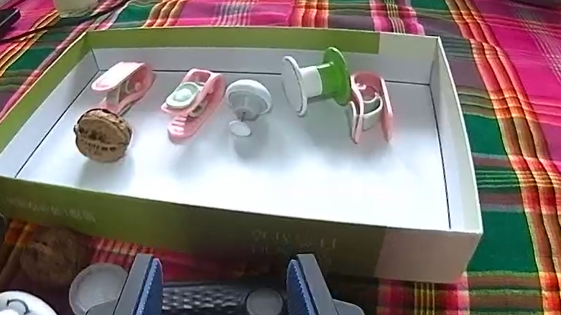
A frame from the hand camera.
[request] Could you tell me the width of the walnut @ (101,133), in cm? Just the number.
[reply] 3.2
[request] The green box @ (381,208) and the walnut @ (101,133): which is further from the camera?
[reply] walnut
